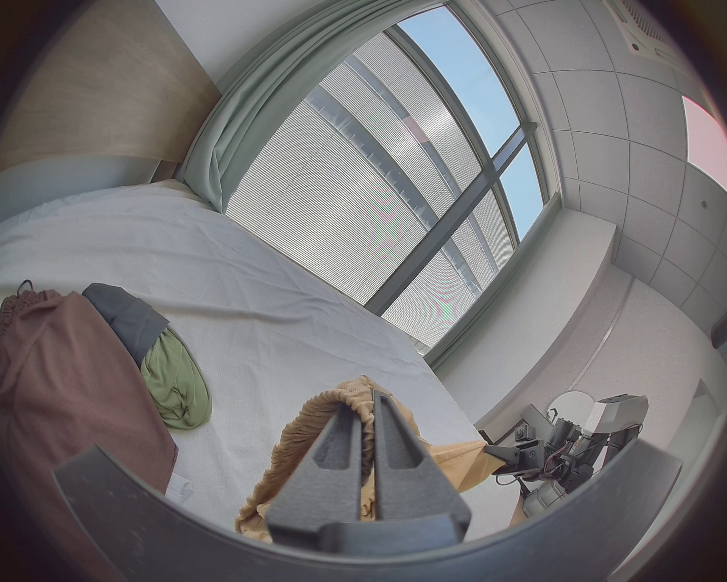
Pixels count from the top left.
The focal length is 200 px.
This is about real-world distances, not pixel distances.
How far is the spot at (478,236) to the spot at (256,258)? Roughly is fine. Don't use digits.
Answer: One hundred seventy-seven centimetres
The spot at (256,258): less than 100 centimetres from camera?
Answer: Yes
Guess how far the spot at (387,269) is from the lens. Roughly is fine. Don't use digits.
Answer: One hundred fifty-six centimetres
